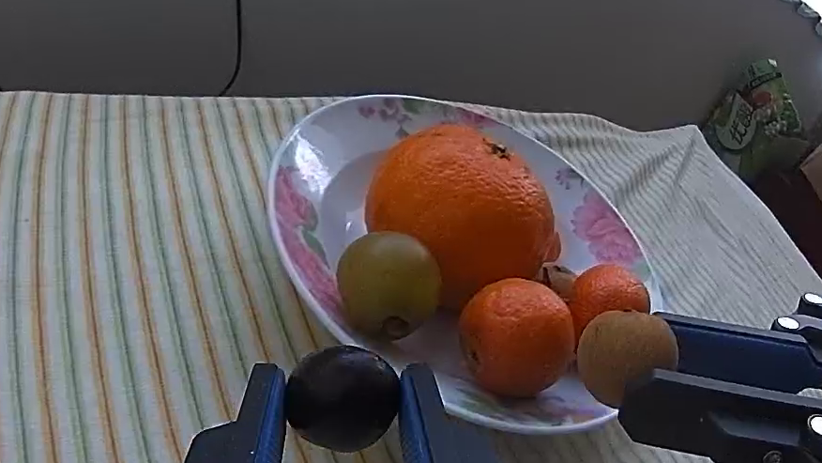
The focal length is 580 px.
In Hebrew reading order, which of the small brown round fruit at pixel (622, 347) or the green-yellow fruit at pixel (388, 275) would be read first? The small brown round fruit.
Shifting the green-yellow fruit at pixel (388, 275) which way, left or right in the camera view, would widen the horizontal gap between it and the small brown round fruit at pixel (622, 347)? Left.
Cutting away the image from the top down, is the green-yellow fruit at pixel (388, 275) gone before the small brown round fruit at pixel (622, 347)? Yes.
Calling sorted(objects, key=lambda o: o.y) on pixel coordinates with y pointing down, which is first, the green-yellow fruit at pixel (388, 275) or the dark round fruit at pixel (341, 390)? The green-yellow fruit.
